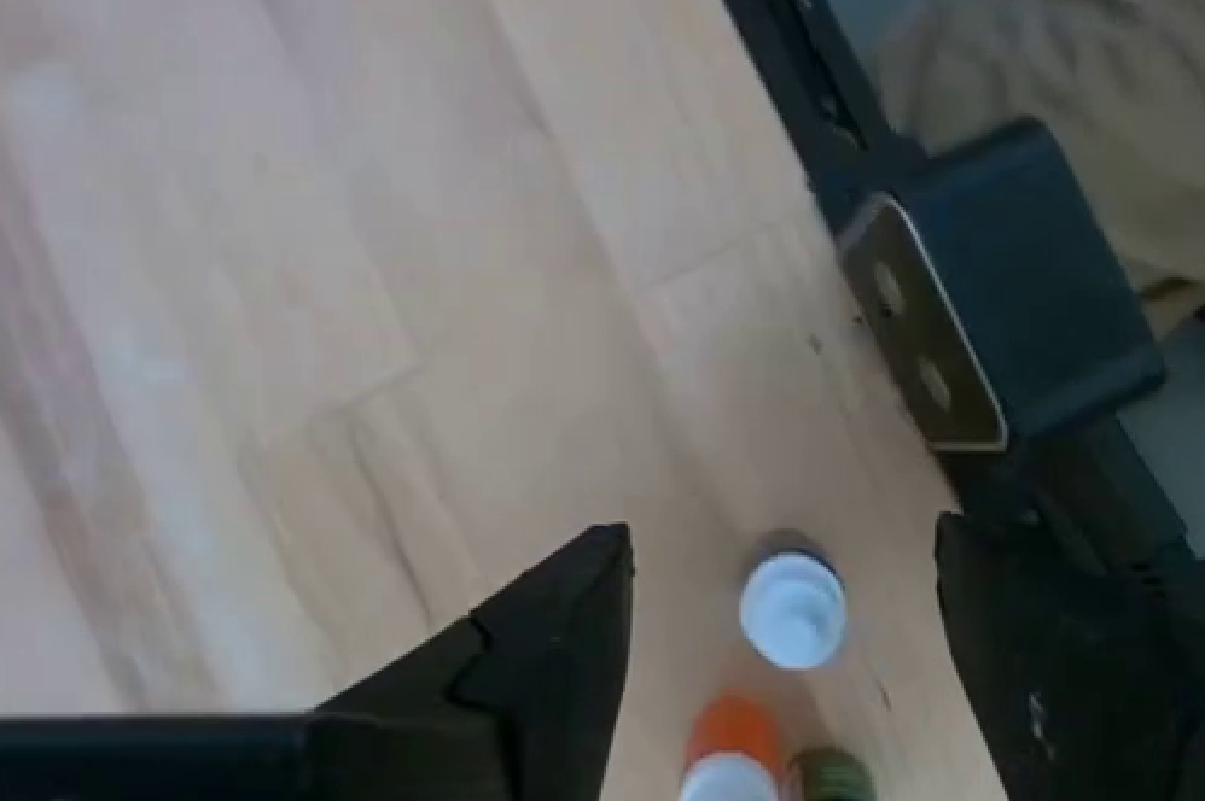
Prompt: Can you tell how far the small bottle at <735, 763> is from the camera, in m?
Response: 0.134 m.

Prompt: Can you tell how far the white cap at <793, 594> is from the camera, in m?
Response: 0.127 m.

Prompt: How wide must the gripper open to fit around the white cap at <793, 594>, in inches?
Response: Probably around 0.7 in.

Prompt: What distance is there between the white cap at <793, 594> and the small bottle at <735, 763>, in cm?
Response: Straight line: 3.3 cm.

